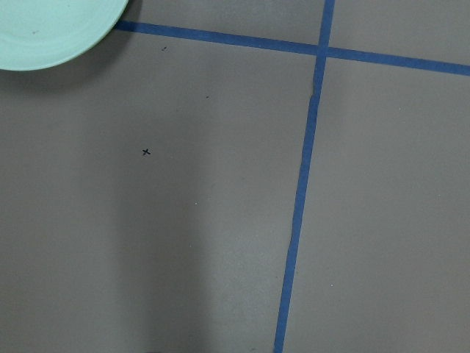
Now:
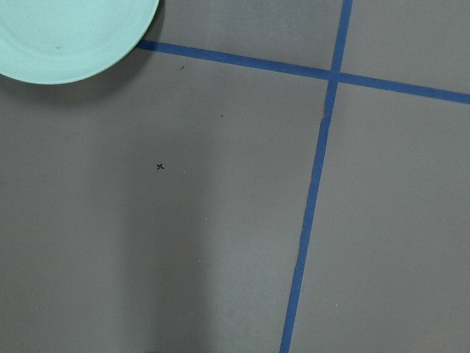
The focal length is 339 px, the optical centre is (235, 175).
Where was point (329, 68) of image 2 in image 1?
[317, 43]
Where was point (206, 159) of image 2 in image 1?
[193, 142]
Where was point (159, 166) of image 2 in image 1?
[145, 152]
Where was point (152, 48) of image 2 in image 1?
[132, 29]
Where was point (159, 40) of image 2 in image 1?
[139, 20]
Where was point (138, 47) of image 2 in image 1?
[117, 28]
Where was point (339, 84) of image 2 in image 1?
[328, 59]
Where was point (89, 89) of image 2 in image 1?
[70, 74]
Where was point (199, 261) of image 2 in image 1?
[191, 246]
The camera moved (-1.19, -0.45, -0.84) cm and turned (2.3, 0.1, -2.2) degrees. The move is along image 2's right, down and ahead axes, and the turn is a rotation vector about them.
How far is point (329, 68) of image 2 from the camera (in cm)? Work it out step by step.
In image 1: (317, 43)
Lens distortion: small
Corrected for the turn = (317, 43) rotated by (-2.3, -0.1, 2.2) degrees = (320, 62)
Parallax in x = 320 - 329 = -9 px, too small to triangulate
Estimated depth: about 35.7 cm
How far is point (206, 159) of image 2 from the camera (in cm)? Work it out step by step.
In image 1: (193, 142)
Lens distortion: small
Corrected for the turn = (193, 142) rotated by (-2.3, -0.1, 2.2) degrees = (194, 154)
Parallax in x = 194 - 206 = -12 px
Pixels from centre = 194 - 235 = -41 px
Depth = (focal length * move right - pixels from centre * move ahead) / parallax = (339 * (-1.19) - (-41) * (-0.84)) / (-12) = (-403.41 - 34.44) / (-12) = -437.85 / (-12) = 36.5 cm
